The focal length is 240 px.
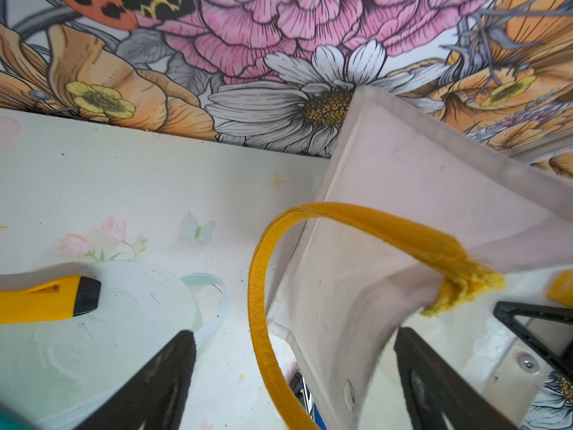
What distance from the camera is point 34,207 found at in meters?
0.264

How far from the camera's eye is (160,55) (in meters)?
0.228

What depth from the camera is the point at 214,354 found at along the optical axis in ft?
1.012

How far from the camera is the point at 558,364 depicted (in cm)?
20.2

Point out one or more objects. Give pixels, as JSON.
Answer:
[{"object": "yellow handle", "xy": [259, 279]}]

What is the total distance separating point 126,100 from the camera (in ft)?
0.919

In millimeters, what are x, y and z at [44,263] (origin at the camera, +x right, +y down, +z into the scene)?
(-244, 46, 258)

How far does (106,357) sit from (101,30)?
28.9 cm

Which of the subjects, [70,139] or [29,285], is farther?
[70,139]

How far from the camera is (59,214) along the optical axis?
271 millimetres

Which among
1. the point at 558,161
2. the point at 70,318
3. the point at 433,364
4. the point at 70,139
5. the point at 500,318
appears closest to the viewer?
the point at 433,364

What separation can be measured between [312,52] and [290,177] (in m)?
0.203

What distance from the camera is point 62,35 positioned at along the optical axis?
20.2 cm

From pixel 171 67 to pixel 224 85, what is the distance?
0.173 feet

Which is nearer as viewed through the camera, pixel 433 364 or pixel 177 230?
pixel 433 364

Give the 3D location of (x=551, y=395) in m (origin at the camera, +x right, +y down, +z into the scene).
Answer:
(0.643, 0.409, 0.562)

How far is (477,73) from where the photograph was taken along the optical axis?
295 mm

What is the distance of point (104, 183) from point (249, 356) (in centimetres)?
26.9
